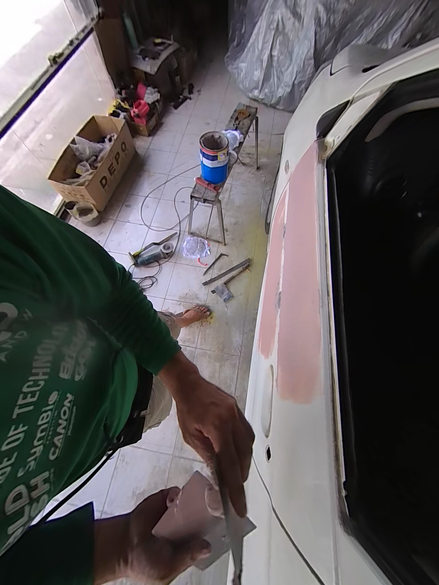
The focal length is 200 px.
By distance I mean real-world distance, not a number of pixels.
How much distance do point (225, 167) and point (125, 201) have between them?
1117mm

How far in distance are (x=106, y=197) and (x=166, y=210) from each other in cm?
54.7

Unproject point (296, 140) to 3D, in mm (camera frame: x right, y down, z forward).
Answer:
(519, -1020, 1324)

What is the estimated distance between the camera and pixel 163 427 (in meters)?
1.217

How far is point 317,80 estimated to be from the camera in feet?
3.520

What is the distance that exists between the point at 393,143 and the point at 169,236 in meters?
1.497

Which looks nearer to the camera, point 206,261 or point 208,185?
point 208,185

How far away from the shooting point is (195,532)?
28.9 centimetres

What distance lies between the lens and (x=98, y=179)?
1763 millimetres

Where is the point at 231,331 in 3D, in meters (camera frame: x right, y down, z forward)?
(0.090, 0.279, 1.415)

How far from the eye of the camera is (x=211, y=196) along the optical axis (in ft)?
4.124

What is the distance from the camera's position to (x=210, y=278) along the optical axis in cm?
156.6

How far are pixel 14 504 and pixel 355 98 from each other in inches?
40.68

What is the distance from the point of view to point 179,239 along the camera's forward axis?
169.0 cm

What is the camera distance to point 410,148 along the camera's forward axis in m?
0.534

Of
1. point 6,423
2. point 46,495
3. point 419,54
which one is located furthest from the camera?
point 419,54

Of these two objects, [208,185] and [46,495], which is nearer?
[46,495]

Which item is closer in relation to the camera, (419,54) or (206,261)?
(419,54)

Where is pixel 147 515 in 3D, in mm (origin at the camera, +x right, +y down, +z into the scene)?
(-110, 343, 303)

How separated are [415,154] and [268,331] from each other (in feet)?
2.845

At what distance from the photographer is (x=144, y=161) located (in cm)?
210.5

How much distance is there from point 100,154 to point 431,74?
2.342m

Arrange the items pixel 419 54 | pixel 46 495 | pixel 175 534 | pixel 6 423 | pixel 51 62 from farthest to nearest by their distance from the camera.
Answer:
pixel 51 62
pixel 419 54
pixel 175 534
pixel 46 495
pixel 6 423
